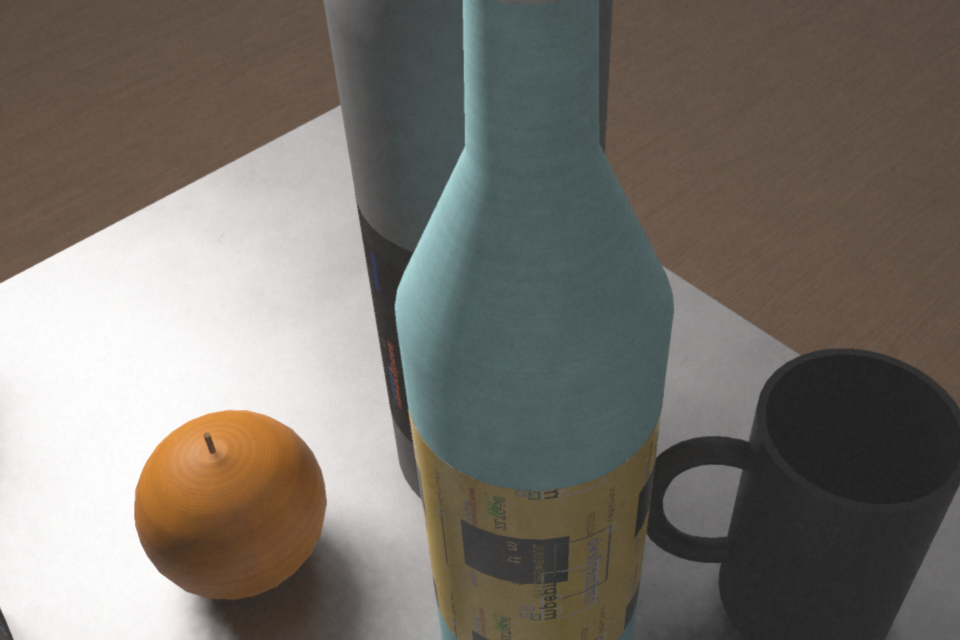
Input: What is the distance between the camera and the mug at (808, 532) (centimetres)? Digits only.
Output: 35.3
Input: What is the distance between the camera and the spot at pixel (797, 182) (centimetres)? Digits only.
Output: 169.2
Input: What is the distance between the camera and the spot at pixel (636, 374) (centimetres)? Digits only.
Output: 27.4
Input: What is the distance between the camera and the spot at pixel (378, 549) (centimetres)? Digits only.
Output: 45.7
